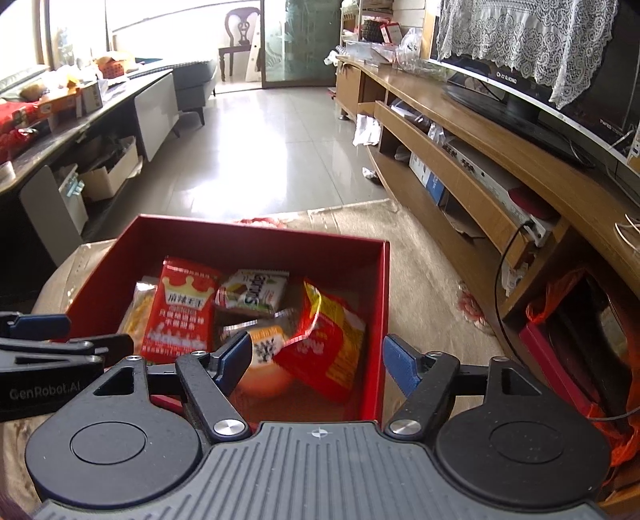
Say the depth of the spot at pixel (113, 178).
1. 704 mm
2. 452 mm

1

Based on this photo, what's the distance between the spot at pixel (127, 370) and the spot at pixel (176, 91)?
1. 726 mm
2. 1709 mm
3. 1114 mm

2

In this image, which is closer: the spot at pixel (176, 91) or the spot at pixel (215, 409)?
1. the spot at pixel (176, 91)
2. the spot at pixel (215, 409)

2

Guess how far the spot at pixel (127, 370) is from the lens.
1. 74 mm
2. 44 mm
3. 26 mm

1

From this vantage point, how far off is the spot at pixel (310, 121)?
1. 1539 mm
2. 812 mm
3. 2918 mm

1

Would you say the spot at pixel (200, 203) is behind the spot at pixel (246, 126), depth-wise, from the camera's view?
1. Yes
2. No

2

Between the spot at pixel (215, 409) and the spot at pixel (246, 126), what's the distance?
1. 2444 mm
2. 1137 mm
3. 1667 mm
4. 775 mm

3

